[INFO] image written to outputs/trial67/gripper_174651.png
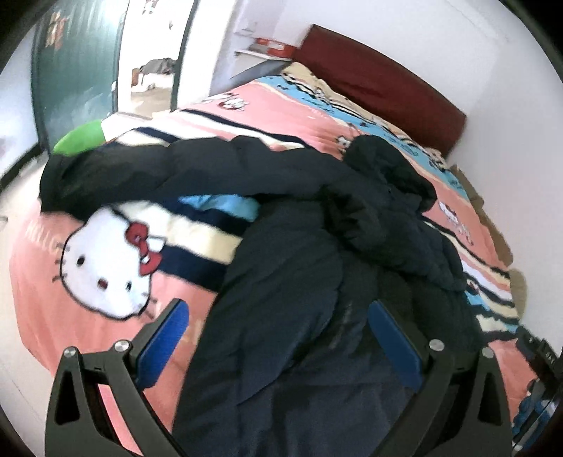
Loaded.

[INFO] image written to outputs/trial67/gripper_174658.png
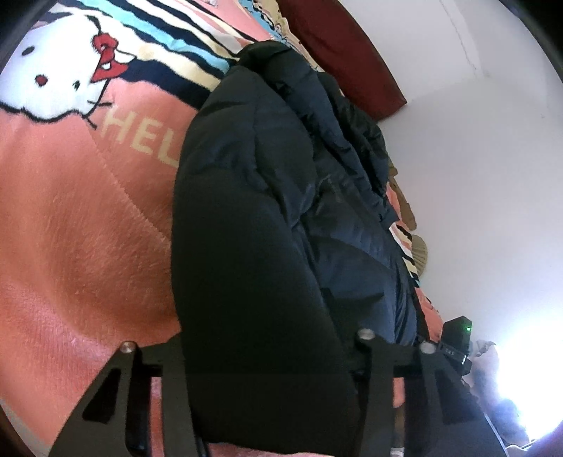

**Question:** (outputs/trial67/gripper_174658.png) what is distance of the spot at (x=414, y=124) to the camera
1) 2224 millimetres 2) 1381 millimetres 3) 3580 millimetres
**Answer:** 2

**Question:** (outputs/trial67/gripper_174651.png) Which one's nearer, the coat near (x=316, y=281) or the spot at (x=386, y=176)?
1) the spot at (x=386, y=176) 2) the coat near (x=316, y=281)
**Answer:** 2

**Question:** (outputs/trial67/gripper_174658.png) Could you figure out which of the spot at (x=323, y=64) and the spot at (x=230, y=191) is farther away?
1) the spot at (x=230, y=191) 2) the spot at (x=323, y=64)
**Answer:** 2

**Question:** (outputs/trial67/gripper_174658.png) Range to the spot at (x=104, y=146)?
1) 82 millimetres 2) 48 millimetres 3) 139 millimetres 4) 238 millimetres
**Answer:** 1

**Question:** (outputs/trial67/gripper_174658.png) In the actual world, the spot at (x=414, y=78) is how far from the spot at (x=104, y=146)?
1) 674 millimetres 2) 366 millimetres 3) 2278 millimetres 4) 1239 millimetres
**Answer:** 3

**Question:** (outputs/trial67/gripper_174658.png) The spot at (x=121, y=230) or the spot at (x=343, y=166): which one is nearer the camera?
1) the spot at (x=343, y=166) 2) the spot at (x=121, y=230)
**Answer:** 2

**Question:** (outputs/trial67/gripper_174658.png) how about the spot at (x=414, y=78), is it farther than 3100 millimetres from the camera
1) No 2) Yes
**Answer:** 1

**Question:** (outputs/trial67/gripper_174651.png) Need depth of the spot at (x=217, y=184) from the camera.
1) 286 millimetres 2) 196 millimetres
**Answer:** 1

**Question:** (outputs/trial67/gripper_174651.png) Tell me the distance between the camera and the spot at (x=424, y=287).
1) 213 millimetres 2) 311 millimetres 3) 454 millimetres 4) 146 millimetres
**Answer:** 2

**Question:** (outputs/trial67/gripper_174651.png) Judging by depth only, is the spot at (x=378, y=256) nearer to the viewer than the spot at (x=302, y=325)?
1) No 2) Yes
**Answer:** 1

